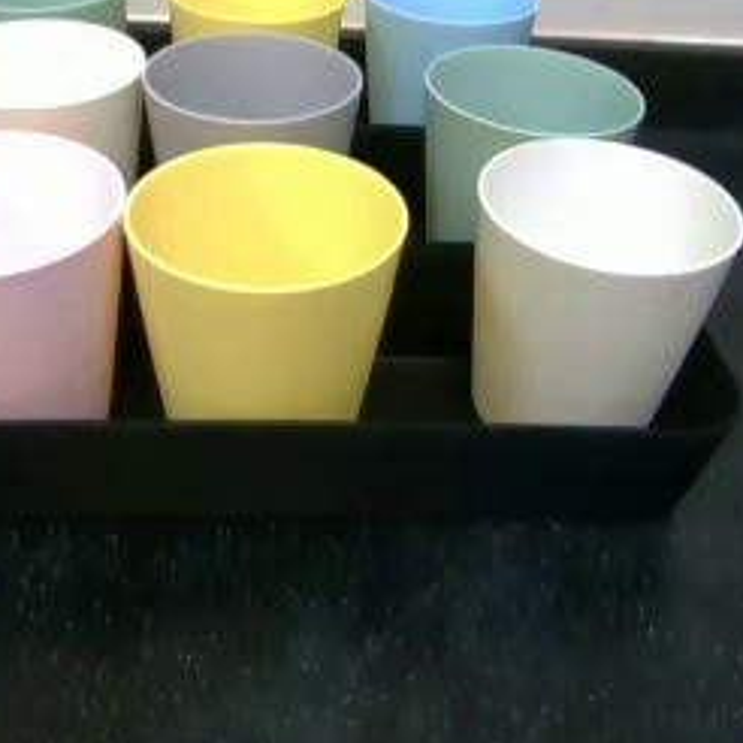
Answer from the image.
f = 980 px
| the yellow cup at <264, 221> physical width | 0.063 m |
